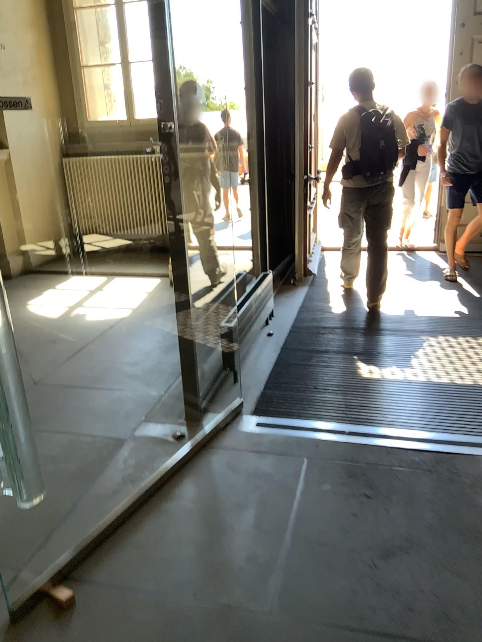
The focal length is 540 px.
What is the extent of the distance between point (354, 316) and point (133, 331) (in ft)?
5.53

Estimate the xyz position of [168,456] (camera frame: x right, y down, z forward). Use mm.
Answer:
(-334, 665, 2514)

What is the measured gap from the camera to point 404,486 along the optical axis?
7.25ft

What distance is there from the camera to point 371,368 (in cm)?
329

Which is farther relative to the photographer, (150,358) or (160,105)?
(150,358)

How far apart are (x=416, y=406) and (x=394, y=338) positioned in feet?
3.01

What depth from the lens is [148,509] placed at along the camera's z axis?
2.14 m

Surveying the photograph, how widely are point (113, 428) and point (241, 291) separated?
1.22 m

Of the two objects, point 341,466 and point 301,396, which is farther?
point 301,396

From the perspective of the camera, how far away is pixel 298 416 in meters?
2.81

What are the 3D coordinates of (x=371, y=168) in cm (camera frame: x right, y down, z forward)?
(97, -108, 397)

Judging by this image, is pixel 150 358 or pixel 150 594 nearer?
pixel 150 594

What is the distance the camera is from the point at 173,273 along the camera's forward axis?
2539mm

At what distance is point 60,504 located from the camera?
2201 mm

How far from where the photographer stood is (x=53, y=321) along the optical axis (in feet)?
14.0

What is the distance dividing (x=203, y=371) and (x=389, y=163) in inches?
81.4

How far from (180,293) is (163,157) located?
624 mm

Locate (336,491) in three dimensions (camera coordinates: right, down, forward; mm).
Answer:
(393, 724, 2195)

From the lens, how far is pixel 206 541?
1956 mm

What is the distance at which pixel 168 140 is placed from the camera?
232 centimetres

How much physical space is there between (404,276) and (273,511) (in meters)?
3.40

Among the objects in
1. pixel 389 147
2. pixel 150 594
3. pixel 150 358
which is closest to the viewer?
pixel 150 594

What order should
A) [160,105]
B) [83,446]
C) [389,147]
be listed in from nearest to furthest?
[160,105] < [83,446] < [389,147]
